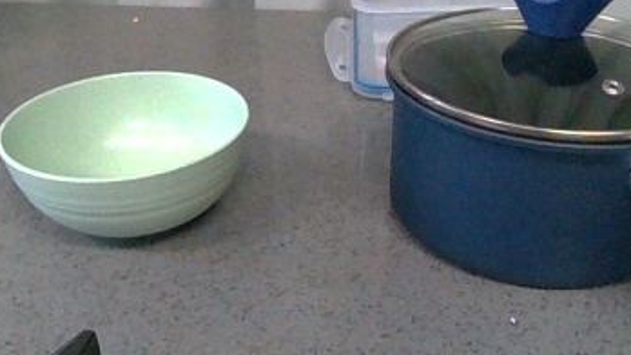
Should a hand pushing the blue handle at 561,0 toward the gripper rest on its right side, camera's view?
yes
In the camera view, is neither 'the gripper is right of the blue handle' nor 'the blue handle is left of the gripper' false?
no
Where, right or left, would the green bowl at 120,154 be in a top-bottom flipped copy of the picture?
left
